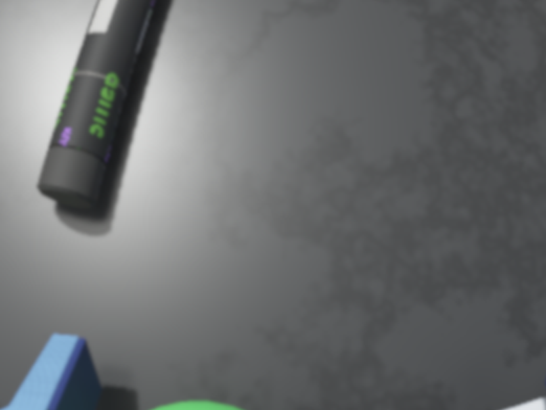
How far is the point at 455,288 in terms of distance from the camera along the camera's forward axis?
15.5 cm

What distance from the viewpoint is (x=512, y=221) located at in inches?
6.33

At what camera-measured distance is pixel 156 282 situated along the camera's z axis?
153mm

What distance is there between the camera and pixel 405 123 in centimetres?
16.8

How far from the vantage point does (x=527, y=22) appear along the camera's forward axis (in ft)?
0.589

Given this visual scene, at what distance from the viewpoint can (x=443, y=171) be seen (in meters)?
0.164

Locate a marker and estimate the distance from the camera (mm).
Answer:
(110, 52), 153 mm

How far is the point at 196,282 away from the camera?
15.4 cm

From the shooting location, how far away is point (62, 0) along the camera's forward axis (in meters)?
0.176
